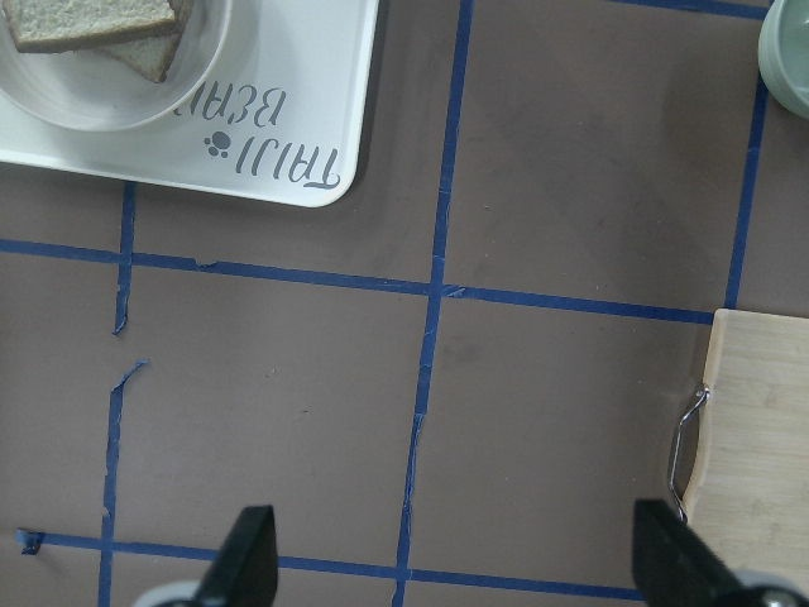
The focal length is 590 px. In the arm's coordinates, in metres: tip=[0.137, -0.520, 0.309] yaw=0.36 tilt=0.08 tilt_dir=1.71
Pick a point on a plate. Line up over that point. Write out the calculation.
Plate: pixel (82, 89)
Where the gripper would land: (417, 361)
Offset right in the picture ≈ -0.251 m
Offset up in the picture ≈ 0.218 m
Picture right, in the arm's axes = (cos(yaw), sin(yaw)) = (cos(0.36), sin(0.36)) = (0.936, 0.352)
Picture up, in the arm's axes = (-sin(yaw), cos(yaw)) = (-0.352, 0.936)
Move = offset right · picture right + offset up · picture up = -0.251 · (0.936, 0.352) + 0.218 · (-0.352, 0.936) = (-0.312, 0.116) m
Goal = tip + move = (0.137, -0.520) + (-0.312, 0.116) = (-0.175, -0.404) m
Distance to move = √((-0.312)² + 0.116²) = 0.333 m
Lined up before moving (within 0.02 m)? 0.333 ≥ 0.02, so no
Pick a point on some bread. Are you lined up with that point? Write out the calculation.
Bread: pixel (43, 25)
Where the gripper would land: (417, 361)
Offset right in the picture ≈ -0.247 m
Offset up in the picture ≈ 0.241 m
Picture right, in the arm's axes = (cos(yaw), sin(yaw)) = (cos(0.36), sin(0.36)) = (0.936, 0.352)
Picture up, in the arm's axes = (-sin(yaw), cos(yaw)) = (-0.352, 0.936)
Move = offset right · picture right + offset up · picture up = -0.247 · (0.936, 0.352) + 0.241 · (-0.352, 0.936) = (-0.316, 0.139) m
Goal = tip + move = (0.137, -0.520) + (-0.316, 0.139) = (-0.179, -0.381) m
Distance to move = √((-0.316)² + 0.139²) = 0.345 m
Lined up (within 0.02 m)? 0.345 ≥ 0.02, so no
